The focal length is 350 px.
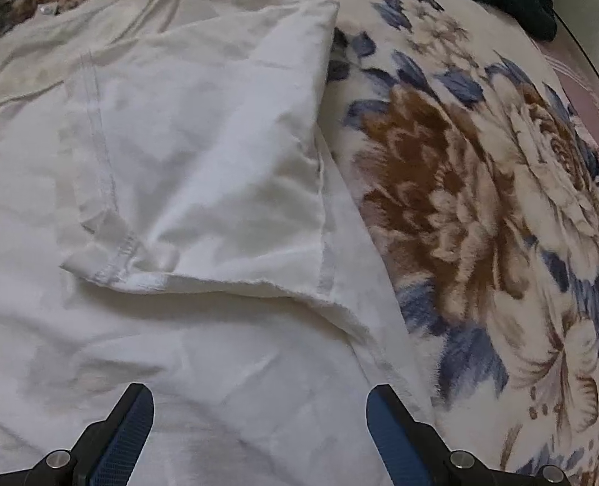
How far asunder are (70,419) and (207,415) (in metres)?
0.070

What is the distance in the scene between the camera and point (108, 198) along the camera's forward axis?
0.509ft

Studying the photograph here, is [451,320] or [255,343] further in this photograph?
[451,320]

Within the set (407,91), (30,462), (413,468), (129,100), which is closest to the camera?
(413,468)

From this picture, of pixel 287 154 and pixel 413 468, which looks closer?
pixel 413 468

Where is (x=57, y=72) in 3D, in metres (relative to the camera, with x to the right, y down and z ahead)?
(-0.153, -0.123, 0.168)

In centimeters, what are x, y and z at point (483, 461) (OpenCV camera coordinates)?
(12.6, 13.3, 16.8)

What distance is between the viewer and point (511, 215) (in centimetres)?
22.4

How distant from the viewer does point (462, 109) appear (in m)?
0.241

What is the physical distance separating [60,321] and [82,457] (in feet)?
0.333

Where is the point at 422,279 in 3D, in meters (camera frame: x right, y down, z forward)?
(0.071, 0.019, 0.189)

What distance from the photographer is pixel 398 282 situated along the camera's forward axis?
0.184 m

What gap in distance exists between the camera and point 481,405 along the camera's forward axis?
0.177m

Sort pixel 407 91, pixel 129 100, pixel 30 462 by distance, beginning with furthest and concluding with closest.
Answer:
pixel 407 91, pixel 129 100, pixel 30 462

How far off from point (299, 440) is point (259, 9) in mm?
272

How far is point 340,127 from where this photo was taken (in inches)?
8.11

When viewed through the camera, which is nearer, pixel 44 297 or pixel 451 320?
pixel 44 297

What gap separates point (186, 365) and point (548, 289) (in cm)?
25.9

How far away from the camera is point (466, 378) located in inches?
7.06

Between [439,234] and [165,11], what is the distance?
235 millimetres

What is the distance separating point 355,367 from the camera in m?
0.160

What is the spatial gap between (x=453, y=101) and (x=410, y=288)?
6.43 inches

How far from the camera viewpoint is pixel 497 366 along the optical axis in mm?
188
